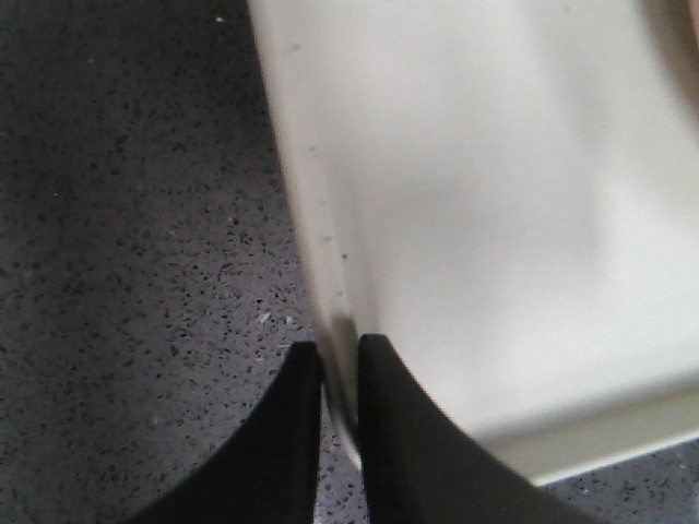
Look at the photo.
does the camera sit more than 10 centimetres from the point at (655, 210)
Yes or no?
yes
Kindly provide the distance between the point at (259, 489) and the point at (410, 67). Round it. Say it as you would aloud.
twelve centimetres
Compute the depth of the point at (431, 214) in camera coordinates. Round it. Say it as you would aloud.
fifteen centimetres
